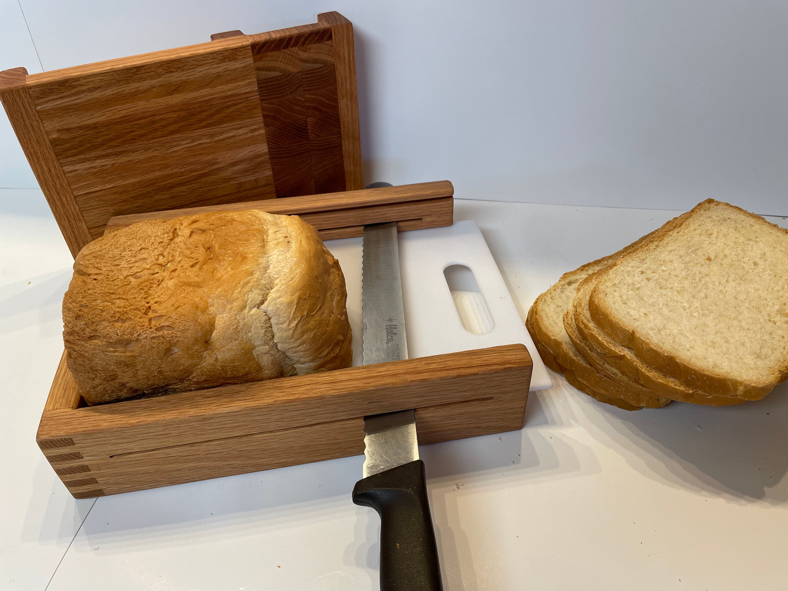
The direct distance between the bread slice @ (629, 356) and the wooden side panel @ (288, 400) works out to 23.9 cm.
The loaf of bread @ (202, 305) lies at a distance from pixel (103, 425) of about 9.7 cm.
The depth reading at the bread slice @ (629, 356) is 53.5 cm.
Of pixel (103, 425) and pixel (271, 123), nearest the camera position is pixel (103, 425).
